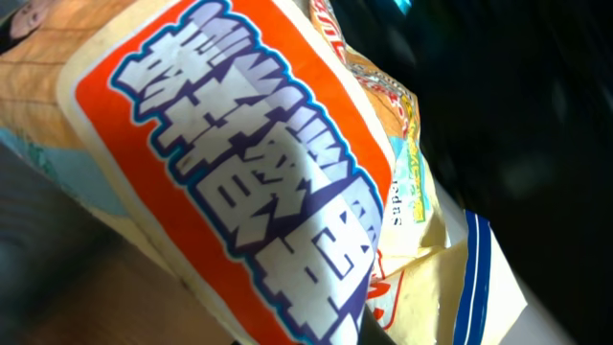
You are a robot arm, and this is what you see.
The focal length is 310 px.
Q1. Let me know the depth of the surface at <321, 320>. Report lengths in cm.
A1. Approximately 6 centimetres.

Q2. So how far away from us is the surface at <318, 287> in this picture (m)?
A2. Approximately 0.06 metres.

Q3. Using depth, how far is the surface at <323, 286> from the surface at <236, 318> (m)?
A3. Approximately 0.02 metres.

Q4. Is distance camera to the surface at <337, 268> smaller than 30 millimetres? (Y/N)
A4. N.

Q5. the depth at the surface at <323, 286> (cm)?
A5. Approximately 6 centimetres.

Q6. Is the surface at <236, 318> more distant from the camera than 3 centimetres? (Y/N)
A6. Y.

